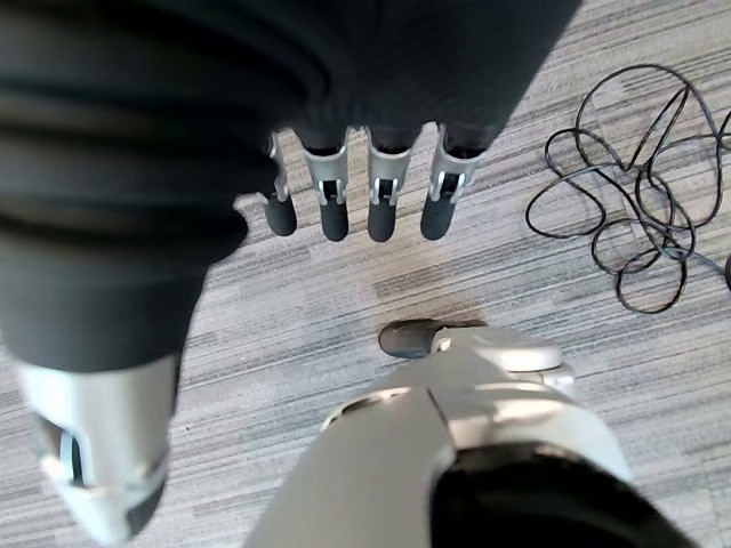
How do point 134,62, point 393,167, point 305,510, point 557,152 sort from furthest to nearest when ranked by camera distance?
point 557,152 → point 393,167 → point 305,510 → point 134,62

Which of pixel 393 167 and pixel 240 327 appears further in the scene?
pixel 240 327

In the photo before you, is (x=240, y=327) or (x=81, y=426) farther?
(x=240, y=327)

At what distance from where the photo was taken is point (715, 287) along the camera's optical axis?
533mm

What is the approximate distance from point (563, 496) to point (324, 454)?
0.071m

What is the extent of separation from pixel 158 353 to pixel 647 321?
2.254 feet

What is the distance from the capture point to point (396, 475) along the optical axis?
11.5cm

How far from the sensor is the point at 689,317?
0.538 m

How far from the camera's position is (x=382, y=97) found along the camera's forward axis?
0.074m

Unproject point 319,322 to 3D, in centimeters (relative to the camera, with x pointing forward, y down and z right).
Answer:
(60.9, 5.4, -4.7)

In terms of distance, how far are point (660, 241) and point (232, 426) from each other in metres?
0.749

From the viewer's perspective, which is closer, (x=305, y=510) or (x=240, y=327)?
(x=305, y=510)

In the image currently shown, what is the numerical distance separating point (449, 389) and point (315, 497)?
0.101 m

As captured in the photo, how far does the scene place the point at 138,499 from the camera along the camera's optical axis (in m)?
0.111

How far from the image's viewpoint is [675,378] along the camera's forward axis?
54.8cm

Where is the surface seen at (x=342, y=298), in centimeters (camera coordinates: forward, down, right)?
(60.3, 1.3, -0.8)

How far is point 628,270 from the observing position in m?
0.553

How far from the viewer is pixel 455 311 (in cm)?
58.7

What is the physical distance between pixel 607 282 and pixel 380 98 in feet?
2.044

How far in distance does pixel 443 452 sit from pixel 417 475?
0.013 metres

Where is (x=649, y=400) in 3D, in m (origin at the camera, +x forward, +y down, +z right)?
(0.556, 0.170, 0.470)

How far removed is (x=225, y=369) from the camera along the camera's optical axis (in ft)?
2.076

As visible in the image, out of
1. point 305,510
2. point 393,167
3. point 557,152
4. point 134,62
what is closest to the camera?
point 134,62
